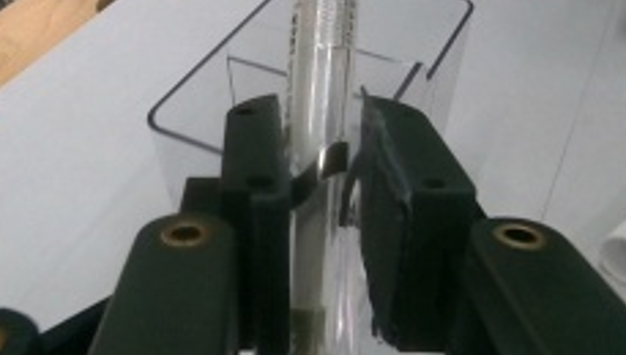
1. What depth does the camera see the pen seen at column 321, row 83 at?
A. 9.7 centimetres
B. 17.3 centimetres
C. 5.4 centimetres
A
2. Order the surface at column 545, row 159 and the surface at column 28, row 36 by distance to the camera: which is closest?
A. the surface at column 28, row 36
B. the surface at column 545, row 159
B
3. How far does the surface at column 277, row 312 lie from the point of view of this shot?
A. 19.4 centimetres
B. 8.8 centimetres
B
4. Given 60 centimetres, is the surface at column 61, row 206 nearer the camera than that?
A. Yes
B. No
A
